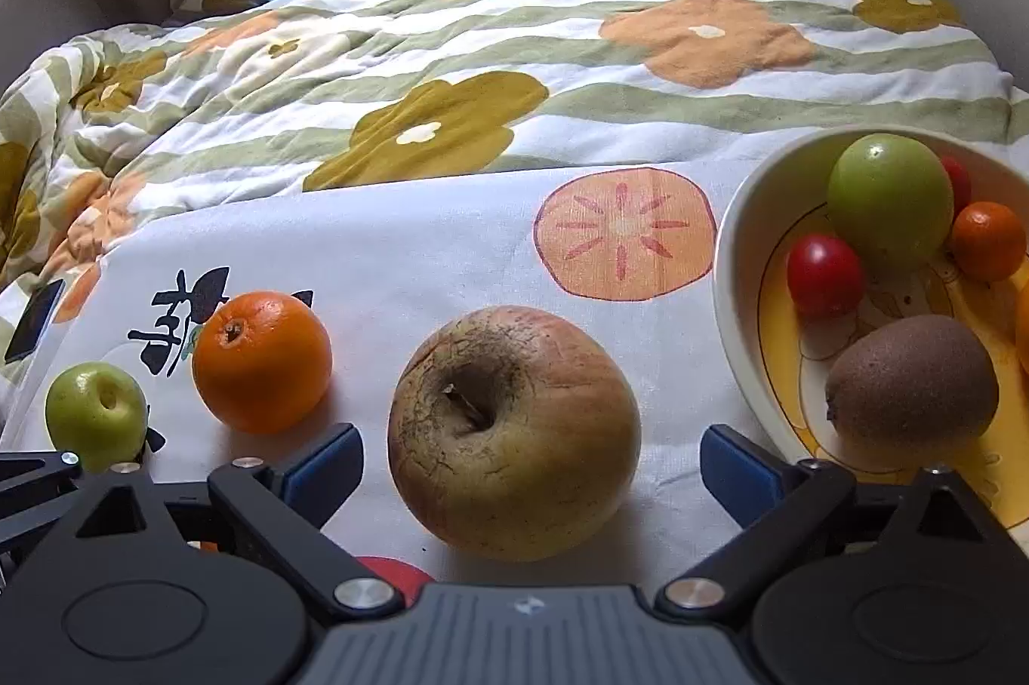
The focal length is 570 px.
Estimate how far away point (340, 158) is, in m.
0.65
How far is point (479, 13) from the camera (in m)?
0.83
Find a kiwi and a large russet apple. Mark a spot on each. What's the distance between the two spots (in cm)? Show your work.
Kiwi: at (911, 390), depth ≈ 13.7 cm
Large russet apple: at (512, 417), depth ≈ 13.5 cm
Difference in the image plane ≈ 11.8 cm
Depth difference = 13.7 − 13.5 = 0.2 cm
Distance = √(difference in the image plane² + depth difference²) = √(11.8² + 0.2²) = 11.8 cm
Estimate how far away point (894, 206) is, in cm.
17.4
